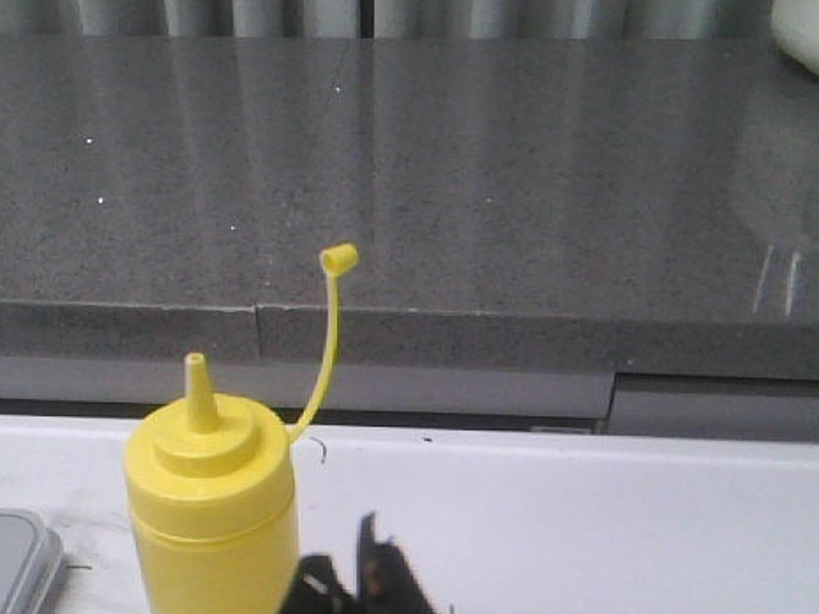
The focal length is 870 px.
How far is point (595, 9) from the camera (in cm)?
99.6
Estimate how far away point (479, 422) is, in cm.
57.8
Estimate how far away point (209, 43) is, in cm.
102.5
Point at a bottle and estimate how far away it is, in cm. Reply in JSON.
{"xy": [207, 461], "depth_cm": 29.6}
